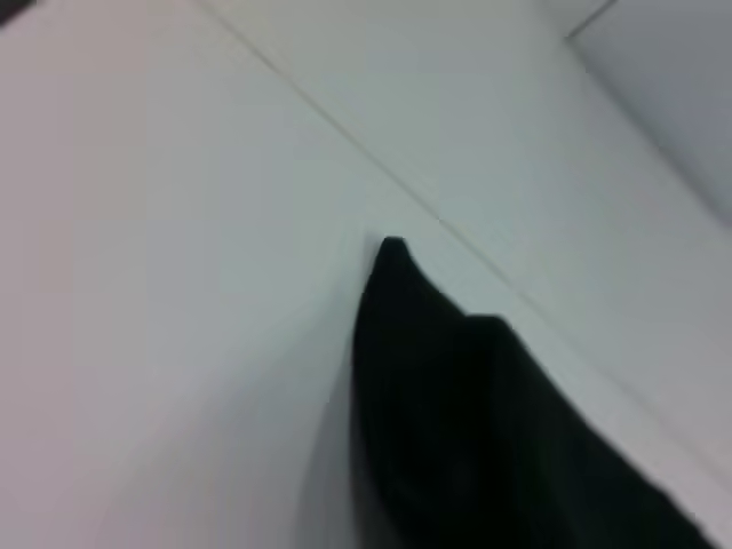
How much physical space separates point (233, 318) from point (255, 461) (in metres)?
0.053

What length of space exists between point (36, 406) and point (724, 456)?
1.653ft

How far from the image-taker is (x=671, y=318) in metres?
0.604

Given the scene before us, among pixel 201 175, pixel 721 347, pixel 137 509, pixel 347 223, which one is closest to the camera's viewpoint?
pixel 137 509

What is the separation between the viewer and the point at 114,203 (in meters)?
0.242

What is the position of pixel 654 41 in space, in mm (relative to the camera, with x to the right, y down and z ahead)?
(386, -309, 916)

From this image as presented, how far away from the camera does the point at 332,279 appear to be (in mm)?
305

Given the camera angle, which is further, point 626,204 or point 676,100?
point 676,100

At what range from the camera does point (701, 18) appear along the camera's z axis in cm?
89.0

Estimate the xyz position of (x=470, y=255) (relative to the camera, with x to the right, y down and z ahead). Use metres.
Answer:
(0.066, -0.013, 0.408)

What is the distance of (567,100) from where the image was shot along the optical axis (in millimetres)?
735

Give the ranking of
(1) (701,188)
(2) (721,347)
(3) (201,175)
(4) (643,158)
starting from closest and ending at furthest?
(3) (201,175) → (2) (721,347) → (4) (643,158) → (1) (701,188)

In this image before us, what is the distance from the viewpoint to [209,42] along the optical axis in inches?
13.07

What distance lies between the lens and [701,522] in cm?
43.7

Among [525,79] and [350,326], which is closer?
[350,326]

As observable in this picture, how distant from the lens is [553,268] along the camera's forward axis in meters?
0.482

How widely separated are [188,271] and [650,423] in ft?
1.127

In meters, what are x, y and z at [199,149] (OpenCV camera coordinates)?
(-0.065, -0.053, 0.287)

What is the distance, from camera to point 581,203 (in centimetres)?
59.5

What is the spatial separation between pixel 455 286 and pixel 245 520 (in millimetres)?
196

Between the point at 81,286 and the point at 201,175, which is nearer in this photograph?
the point at 81,286

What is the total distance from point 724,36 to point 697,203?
0.704 ft

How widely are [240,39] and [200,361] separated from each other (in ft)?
0.626
